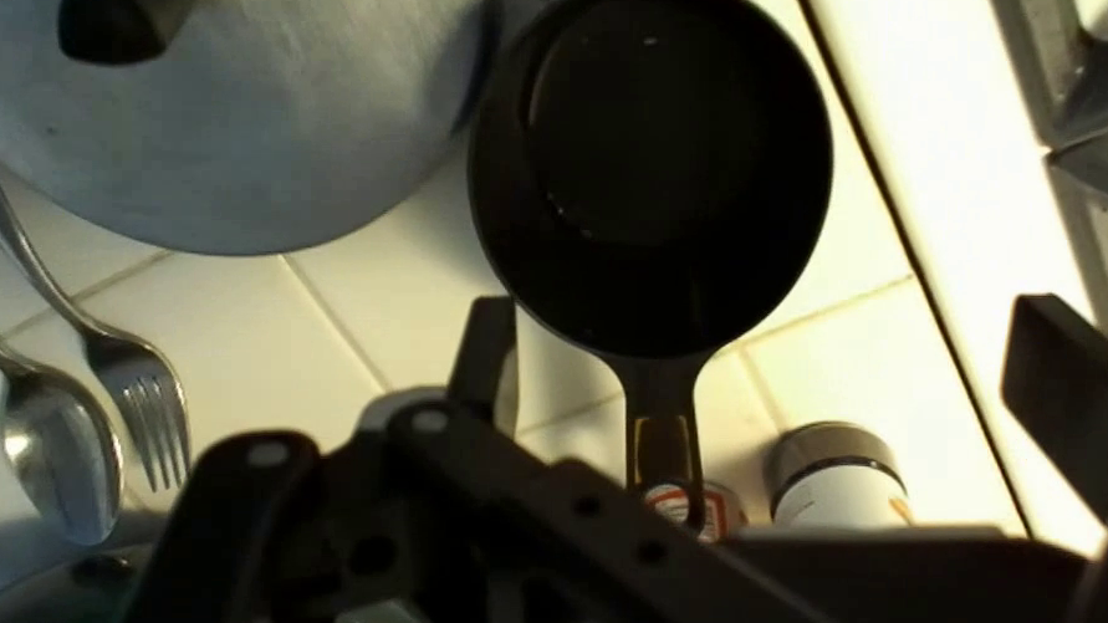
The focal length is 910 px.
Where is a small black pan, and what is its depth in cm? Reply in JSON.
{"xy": [652, 167], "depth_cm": 26.5}
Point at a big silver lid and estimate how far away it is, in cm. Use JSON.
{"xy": [304, 25], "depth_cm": 22.2}
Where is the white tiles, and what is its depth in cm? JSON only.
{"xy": [248, 327], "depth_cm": 29.9}
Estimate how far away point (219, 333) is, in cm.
30.0
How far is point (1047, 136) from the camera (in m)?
0.264
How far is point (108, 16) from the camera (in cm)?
18.8
